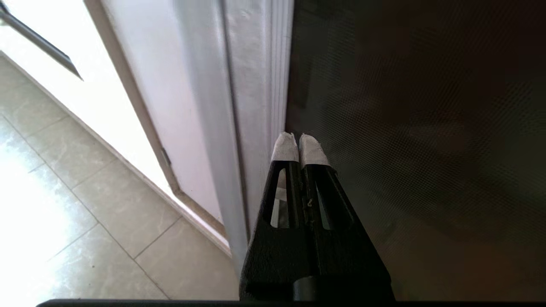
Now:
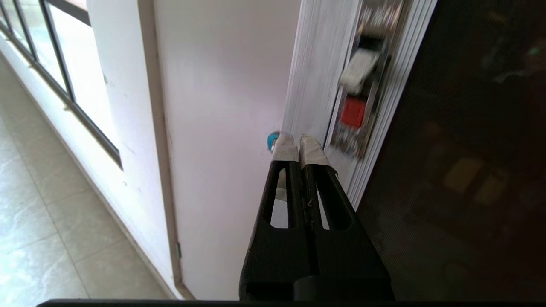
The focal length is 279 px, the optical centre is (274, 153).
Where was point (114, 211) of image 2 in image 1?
[97, 133]
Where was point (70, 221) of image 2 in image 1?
[55, 150]
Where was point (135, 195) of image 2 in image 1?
[105, 106]
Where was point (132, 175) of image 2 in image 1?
[92, 82]
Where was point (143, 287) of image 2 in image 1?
[145, 201]
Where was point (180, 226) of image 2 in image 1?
[158, 129]
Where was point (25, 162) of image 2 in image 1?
out of view
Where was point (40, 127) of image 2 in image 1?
out of view
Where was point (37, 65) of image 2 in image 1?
out of view
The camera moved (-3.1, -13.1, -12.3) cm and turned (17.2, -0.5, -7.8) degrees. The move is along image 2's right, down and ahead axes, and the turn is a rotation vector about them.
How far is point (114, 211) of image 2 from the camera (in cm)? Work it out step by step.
Same point in image 1: (97, 133)
Lens distortion: small
Without the rotation = (97, 133) rotated by (-17.2, 0.5, 7.8) degrees = (97, 193)
Disparity in y = 193 - 211 = -18 px
Pixels from centre = 193 - 153 = 40 px
Depth = (focal length × move down - pixels from centre × move ahead) / disparity = (279 × (-13.1) - 40 × (-12.3)) / (-18) = (-3654.9 - (-492)) / (-18) = -3162.9 / (-18) = 175.7 cm
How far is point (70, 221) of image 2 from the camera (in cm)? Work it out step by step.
Same point in image 1: (55, 150)
Lens distortion: small
Without the rotation = (55, 150) rotated by (-17.2, 0.5, 7.8) degrees = (50, 205)
Disparity in x = 50 - 70 = -20 px
Pixels from centre = 50 - 274 = -224 px
Depth = (focal length × move right - pixels from centre × move ahead) / disparity = (279 × (-3.1) - (-224) × (-12.3)) / (-20) = (-864.9 - 2755.2) / (-20) = -3620.1 / (-20) = 181.0 cm
